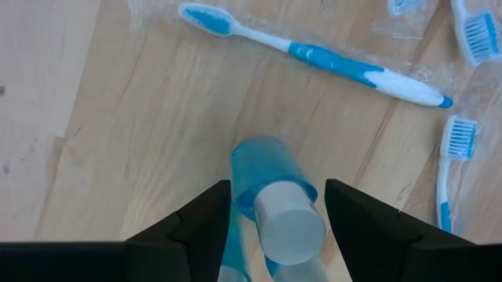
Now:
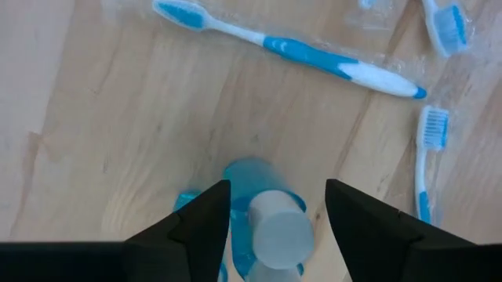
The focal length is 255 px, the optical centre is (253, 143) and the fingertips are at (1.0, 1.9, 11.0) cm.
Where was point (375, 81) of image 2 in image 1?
[400, 89]
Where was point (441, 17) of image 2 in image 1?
[472, 25]
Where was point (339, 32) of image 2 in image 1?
[366, 39]
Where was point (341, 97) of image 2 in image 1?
[365, 104]
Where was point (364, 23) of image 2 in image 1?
[393, 31]
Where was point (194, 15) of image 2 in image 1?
[220, 21]
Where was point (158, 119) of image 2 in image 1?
[180, 123]
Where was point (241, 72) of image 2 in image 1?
[266, 78]
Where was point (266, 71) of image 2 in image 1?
[290, 77]
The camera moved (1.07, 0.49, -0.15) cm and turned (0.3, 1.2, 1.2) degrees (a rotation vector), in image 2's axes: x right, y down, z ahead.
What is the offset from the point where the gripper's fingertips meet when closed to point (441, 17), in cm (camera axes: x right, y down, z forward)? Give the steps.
Same point in image 1: (472, 25)
Lens distortion: small
With the camera's turn undone = (472, 25) rotated by (-0.3, -1.2, -1.2) degrees = (460, 24)
Parallax in x = 460 - 441 = 19 px
Pixels from centre = 460 - 253 = 207 px
Depth = (focal length × move right - pixels from centre × move ahead) / parallax = (255 × 1.07 - 207 × (-0.15)) / 19 = (272.85 - (-31.05)) / 19 = 303.9 / 19 = 16.0 cm
Right of the camera ≈ 12.0 cm
Down from the camera ≈ -8.0 cm
Offset = (right, down, depth) - fingertips = (12.0, -8.0, 16.0) - (1.0, 1.9, 11.0) = (11.0, -9.9, 5.0) cm
Between the fingers? no
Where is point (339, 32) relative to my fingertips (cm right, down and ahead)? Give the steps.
Same point in image 1: (366, 39)
Lens distortion: small
With the camera's turn undone = (366, 39) rotated by (-0.3, -1.2, -1.2) degrees = (357, 39)
Parallax in x = 357 - 339 = 18 px
Pixels from centre = 357 - 253 = 104 px
Depth = (focal length × move right - pixels from centre × move ahead) / parallax = (255 × 1.07 - 104 × (-0.15)) / 18 = (272.85 - (-15.6)) / 18 = 288.45 / 18 = 16.0 cm
Right of the camera = (x - centre x) × depth / focal length = (339 - 253) × 16.0 / 255 = 5.4 cm
Down from the camera = (y - centre y) × depth / focal length = (32 - 143) × 16.0 / 255 = -7.0 cm
Offset = (right, down, depth) - fingertips = (5.4, -7.0, 16.0) - (1.0, 1.9, 11.0) = (4.4, -8.9, 5.0) cm
Between the fingers? no
